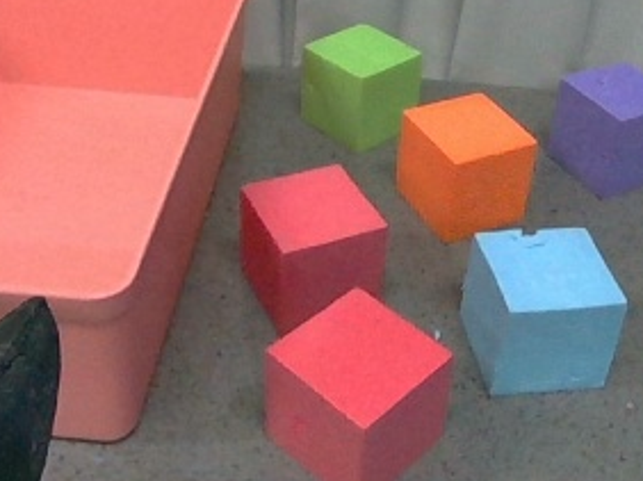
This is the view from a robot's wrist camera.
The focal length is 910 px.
please estimate depth for the block @ <356, 384> 38.5 cm
gripper aperture needed for the block @ <356, 384>? 8.1 cm
